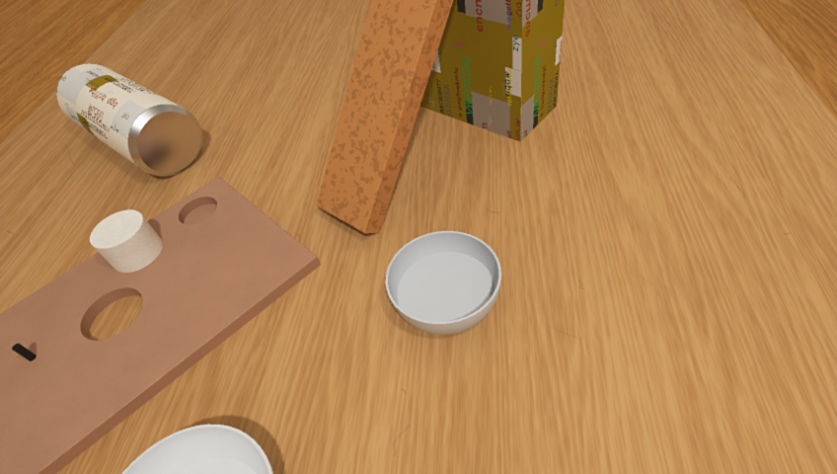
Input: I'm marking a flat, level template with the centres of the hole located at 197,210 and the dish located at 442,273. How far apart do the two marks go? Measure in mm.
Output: 179 mm
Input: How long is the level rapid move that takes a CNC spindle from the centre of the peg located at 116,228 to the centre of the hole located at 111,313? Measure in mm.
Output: 44 mm
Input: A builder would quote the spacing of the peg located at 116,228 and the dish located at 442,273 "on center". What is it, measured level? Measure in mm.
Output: 195 mm
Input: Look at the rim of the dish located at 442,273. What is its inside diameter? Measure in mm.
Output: 56 mm
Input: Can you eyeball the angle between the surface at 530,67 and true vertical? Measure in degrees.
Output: 0 deg
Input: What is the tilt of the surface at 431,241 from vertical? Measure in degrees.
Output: 7 deg
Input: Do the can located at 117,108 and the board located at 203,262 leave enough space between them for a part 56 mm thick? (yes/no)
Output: No
